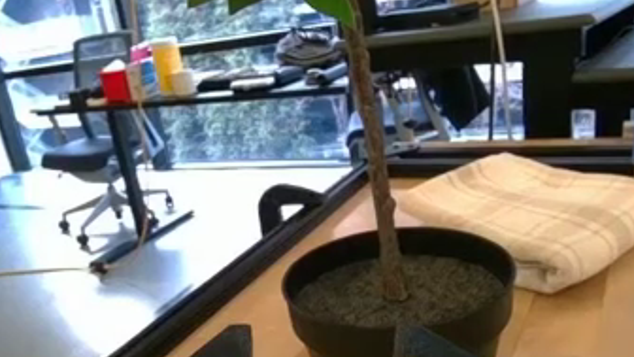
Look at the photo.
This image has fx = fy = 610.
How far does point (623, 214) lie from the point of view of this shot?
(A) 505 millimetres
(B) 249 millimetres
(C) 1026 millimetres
A
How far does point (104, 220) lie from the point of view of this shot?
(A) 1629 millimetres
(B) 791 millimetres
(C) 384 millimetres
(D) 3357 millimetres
D
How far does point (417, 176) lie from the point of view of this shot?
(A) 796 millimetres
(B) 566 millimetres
A
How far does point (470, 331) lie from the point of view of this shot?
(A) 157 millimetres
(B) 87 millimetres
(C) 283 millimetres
C
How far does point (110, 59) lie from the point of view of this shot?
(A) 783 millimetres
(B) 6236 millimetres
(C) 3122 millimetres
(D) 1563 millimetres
C
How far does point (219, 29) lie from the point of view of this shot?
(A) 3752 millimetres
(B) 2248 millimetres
A
